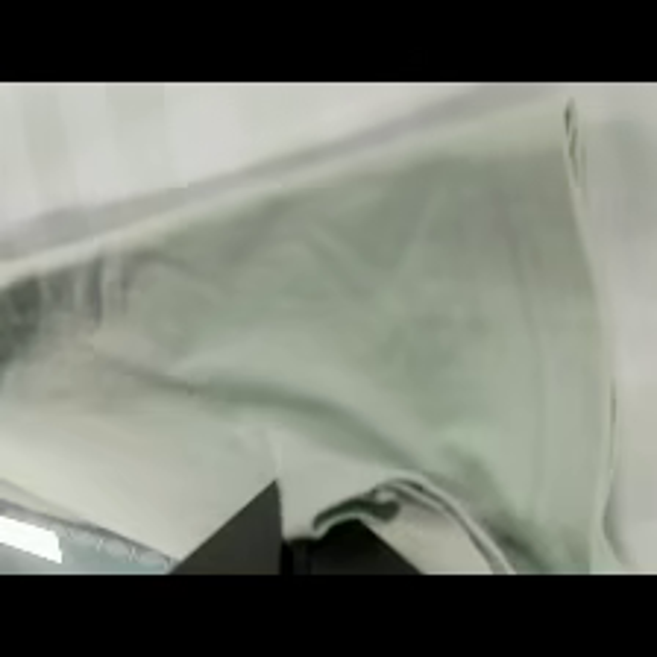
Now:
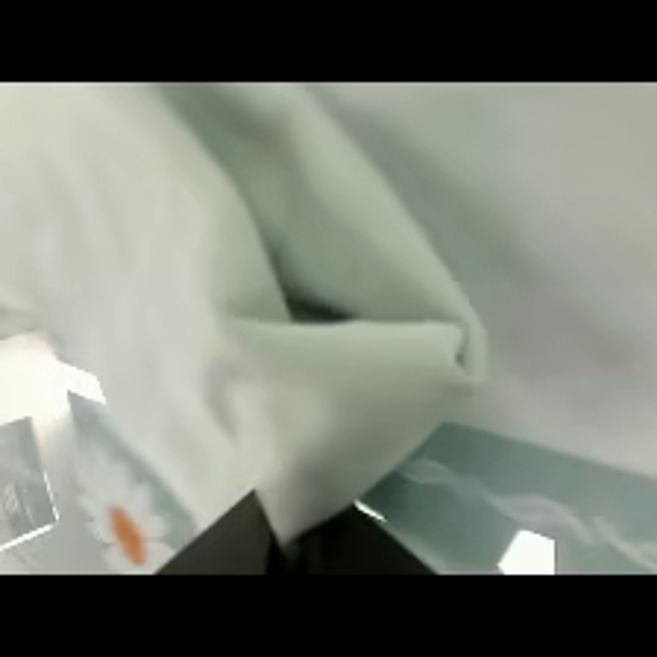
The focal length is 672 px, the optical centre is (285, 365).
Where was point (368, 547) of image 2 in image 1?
on the gripper
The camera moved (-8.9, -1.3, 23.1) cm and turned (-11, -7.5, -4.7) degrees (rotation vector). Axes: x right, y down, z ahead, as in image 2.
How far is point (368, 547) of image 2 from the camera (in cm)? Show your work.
Match in image 1: it moves with the camera, so can't triangulate
Depth ≈ 14.2 cm
